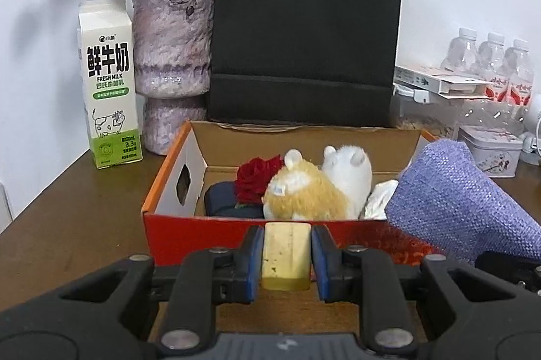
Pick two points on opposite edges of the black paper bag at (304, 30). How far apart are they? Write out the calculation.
Real span ~ 25.2 cm
Endpoints: (213, 23), (397, 38)
Span in the image = sqrt((397 - 213)**2 + (38 - 23)**2) = 185 px
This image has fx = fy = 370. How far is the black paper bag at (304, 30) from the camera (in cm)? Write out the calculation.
Distance from the camera = focal length * real span / span in the image = 370 * 25.2 / 185 = 50.4 cm
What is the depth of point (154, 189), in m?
0.290
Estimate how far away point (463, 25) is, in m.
0.574
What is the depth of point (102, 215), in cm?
37.0
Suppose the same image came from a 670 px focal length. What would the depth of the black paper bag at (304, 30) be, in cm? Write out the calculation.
Distance from the camera = focal length * real span / span in the image = 670 * 25.2 / 185 = 91.3 cm
